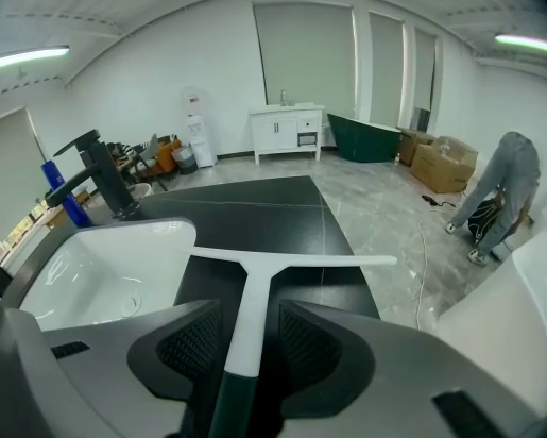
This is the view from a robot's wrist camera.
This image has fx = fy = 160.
From the lens, the spot at [300, 275] is about 156 millimeters away.
From the lens, the spot at [338, 248] is about 179 millimeters away.
From the lens, the spot at [337, 272] is about 155 millimeters away.
From the lens, the spot at [227, 260] is about 163 millimeters away.
